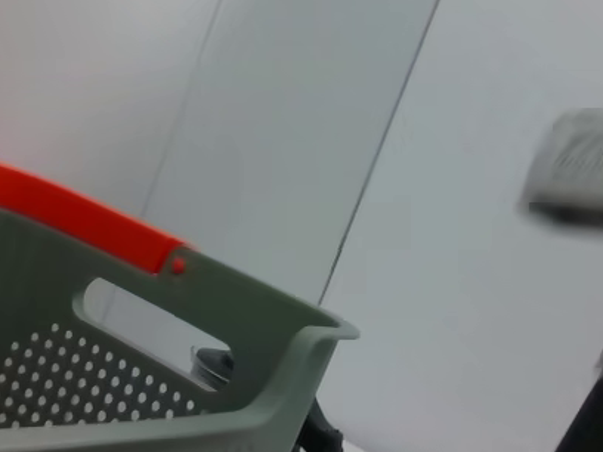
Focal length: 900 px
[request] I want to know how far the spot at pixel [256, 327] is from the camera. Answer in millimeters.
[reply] Looks like 446mm.
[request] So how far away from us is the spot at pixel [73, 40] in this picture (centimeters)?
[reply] Looks like 55.0cm.
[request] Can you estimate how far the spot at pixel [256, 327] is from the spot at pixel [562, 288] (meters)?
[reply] That's roughly 0.533m.
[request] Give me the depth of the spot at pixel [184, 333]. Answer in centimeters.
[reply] 76.9cm.
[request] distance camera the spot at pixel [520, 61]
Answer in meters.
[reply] 0.923m from the camera.
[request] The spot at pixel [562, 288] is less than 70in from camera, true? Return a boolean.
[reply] true
